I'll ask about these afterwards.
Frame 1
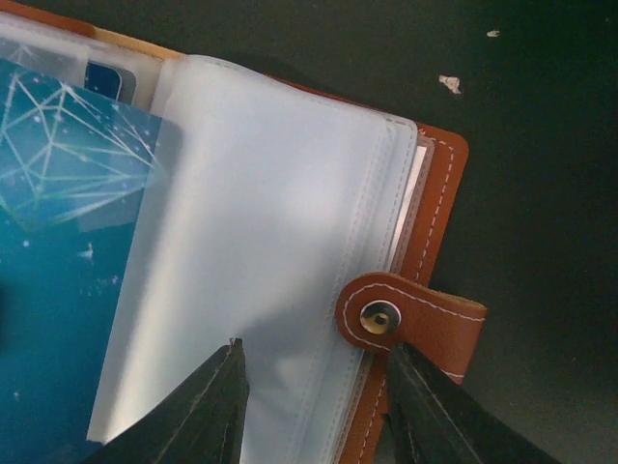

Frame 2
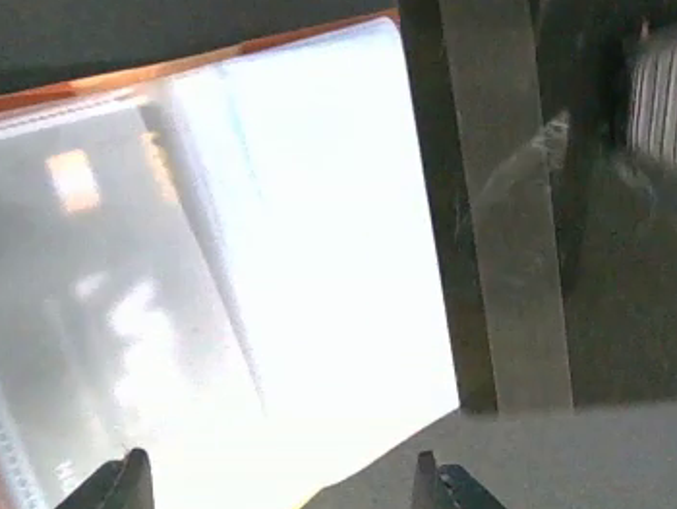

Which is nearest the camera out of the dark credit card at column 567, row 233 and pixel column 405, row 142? dark credit card at column 567, row 233
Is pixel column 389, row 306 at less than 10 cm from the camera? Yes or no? no
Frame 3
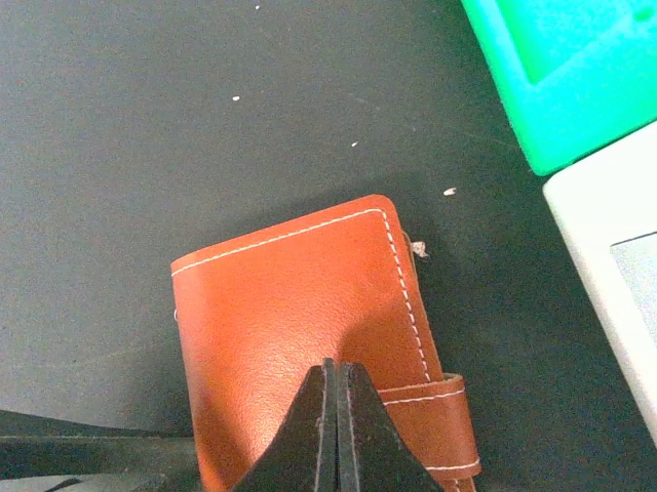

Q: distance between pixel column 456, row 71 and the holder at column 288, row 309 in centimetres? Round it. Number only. 8
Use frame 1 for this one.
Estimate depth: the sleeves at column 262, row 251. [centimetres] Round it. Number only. 9
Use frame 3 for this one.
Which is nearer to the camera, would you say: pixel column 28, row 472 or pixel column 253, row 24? pixel column 28, row 472
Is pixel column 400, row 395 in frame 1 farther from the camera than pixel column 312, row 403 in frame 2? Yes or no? no
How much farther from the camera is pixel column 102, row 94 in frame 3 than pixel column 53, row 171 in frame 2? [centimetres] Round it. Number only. 2
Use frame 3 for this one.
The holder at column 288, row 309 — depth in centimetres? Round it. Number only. 11
